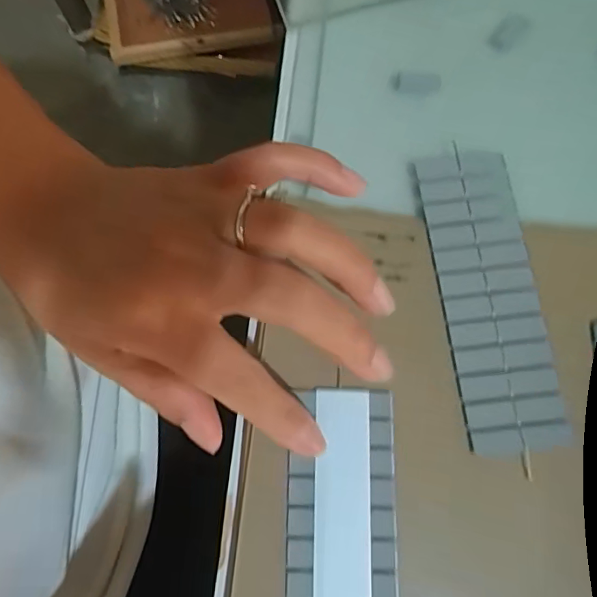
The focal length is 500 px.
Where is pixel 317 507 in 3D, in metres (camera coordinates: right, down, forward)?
(0.007, 0.078, 0.187)

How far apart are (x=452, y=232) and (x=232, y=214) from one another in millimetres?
98

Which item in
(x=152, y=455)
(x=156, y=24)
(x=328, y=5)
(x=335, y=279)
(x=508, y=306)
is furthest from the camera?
(x=156, y=24)

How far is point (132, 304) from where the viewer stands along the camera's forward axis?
0.160 meters

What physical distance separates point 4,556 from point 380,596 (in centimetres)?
15.1

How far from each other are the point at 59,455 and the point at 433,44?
0.272 meters

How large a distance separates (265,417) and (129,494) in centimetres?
17.7

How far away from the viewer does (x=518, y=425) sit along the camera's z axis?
0.194 m

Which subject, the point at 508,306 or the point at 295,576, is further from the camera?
the point at 508,306

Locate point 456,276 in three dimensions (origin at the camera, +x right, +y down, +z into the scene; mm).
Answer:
(66, -9, 210)

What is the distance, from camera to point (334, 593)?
0.179 meters

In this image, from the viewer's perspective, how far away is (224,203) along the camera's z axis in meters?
0.178

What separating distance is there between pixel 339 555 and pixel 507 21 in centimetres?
25.4

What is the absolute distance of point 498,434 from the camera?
0.633ft

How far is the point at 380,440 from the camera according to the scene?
0.631 feet

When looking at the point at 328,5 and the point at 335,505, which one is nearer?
the point at 335,505

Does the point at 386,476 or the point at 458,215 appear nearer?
the point at 386,476

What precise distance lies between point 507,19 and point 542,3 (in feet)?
0.073

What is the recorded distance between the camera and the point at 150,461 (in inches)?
12.55

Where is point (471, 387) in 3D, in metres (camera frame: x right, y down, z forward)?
(0.069, 0.035, 0.198)

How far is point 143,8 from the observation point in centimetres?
95.5

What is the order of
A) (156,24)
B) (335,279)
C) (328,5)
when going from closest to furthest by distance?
(335,279)
(328,5)
(156,24)

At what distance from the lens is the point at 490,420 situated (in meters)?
0.194
